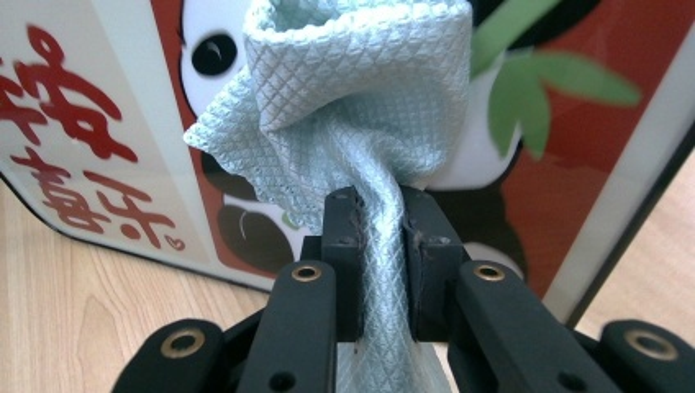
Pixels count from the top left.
Q: Is the spot at pixel (x=238, y=365) nearer to the camera than the pale blue cloth @ (x=361, y=105), or the other way round?
A: the spot at pixel (x=238, y=365)
Q: Can you tell how far the spot at pixel (x=218, y=89) is from the camera? A rough figure will do.
A: approximately 4 in
Q: Tell me whether the spot at pixel (x=638, y=293) is closer to the camera than the spot at pixel (x=74, y=252). Return a boolean.
A: true
